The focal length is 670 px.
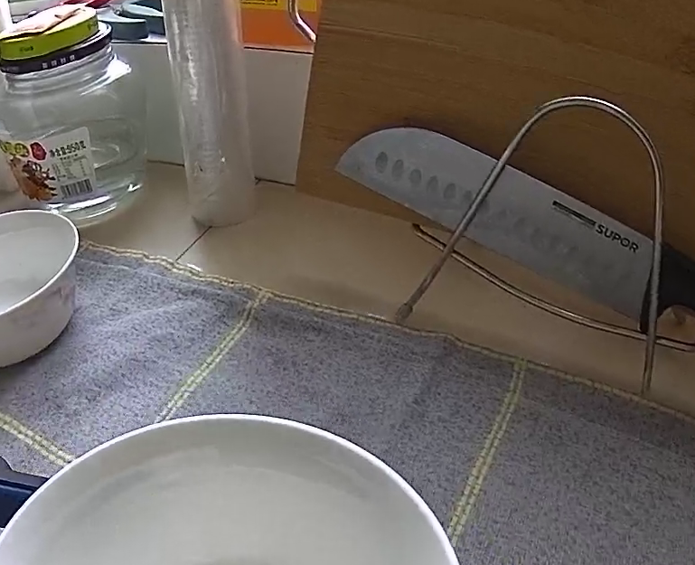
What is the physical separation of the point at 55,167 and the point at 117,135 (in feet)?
0.157

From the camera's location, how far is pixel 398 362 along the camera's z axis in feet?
1.157

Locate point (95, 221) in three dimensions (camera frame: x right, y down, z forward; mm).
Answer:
(-182, -50, 470)

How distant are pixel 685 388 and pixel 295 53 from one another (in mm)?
318

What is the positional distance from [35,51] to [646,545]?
0.452m

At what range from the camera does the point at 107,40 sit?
42.9cm

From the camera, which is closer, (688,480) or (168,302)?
(688,480)

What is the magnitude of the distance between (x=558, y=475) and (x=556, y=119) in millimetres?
170

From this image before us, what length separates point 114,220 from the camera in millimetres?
473

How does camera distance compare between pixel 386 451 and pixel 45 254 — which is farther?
pixel 45 254

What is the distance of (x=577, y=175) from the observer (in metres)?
0.315

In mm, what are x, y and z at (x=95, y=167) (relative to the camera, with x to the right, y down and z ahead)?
(-173, -86, 446)

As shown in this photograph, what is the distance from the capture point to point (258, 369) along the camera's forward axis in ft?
1.149

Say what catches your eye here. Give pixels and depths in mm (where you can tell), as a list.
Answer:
- grey mat (615, 504): 283 mm
- glass jar (66, 123)
- bamboo board (662, 86): 290 mm
- knife (527, 215): 328 mm
- film roll (201, 15)

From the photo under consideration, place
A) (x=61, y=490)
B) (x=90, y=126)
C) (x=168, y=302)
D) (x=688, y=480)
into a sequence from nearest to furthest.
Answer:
(x=61, y=490)
(x=688, y=480)
(x=168, y=302)
(x=90, y=126)

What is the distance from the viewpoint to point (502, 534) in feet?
0.890

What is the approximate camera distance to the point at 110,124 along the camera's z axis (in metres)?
0.439

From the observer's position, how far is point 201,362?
35.3 cm
